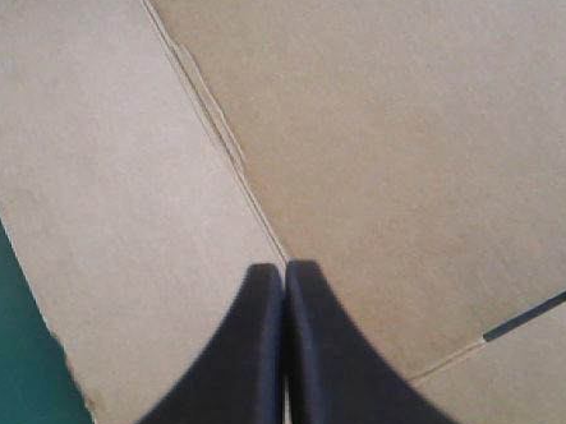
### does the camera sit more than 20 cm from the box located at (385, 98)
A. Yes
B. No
A

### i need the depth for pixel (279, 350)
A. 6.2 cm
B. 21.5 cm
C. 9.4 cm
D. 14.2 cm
C

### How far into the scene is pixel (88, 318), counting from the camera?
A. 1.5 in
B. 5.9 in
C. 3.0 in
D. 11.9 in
D

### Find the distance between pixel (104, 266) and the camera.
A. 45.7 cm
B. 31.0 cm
B

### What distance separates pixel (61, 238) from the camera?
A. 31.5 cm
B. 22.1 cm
A

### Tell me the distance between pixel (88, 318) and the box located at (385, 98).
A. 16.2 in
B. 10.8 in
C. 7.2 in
C

